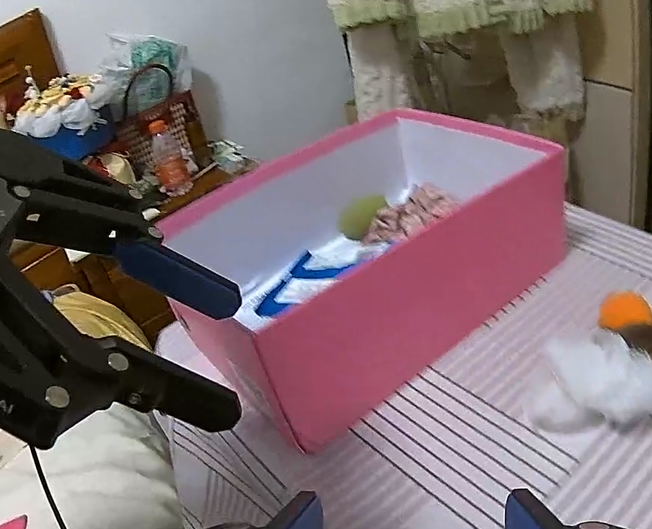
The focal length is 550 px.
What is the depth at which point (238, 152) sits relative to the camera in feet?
4.42

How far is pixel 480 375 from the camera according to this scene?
37.2 centimetres

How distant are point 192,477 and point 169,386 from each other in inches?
8.70

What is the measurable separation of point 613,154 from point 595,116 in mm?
108

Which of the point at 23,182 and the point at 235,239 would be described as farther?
the point at 235,239

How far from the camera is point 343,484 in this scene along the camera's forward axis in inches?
12.79

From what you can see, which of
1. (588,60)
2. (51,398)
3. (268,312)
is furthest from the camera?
(588,60)

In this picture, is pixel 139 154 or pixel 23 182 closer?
pixel 23 182

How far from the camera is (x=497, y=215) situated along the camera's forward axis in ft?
1.24

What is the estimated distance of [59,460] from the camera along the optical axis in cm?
73.2

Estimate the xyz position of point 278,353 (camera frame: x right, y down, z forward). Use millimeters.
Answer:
(-26, 48, 305)

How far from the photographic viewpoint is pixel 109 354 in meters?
0.16

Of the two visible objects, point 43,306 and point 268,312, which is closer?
point 43,306

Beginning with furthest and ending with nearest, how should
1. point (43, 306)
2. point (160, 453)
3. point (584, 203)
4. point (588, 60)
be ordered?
1. point (584, 203)
2. point (588, 60)
3. point (160, 453)
4. point (43, 306)

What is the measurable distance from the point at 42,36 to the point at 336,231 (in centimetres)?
108.9

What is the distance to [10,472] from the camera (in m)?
0.74

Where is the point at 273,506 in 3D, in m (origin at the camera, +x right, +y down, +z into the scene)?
(-0.036, 0.148, 0.323)

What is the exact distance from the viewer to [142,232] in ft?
0.72

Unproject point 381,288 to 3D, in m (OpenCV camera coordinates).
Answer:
(0.033, 0.014, 0.335)

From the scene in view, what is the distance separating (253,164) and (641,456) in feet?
3.56

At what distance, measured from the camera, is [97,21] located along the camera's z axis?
125.8 centimetres

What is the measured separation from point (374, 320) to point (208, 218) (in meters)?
0.20

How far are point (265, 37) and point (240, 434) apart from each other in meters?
1.37
